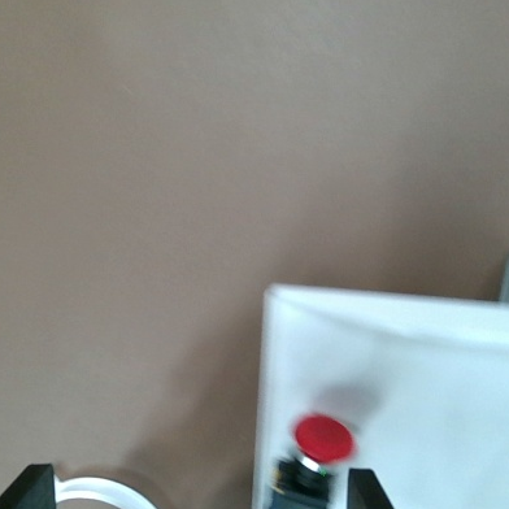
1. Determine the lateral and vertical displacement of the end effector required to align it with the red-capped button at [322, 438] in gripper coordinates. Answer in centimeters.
6.1 centimeters to the right, 3.7 centimeters down
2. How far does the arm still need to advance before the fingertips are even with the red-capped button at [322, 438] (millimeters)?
126 millimeters
